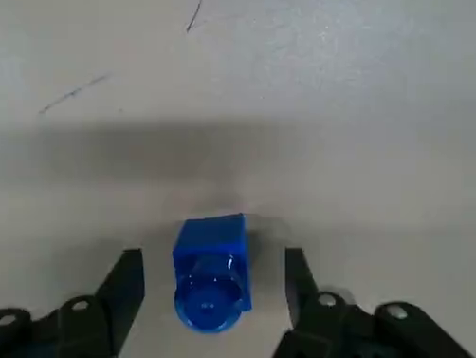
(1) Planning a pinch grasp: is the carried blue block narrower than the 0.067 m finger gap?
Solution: yes
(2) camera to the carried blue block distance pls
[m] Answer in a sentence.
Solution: It's roughly 0.135 m from the lens.
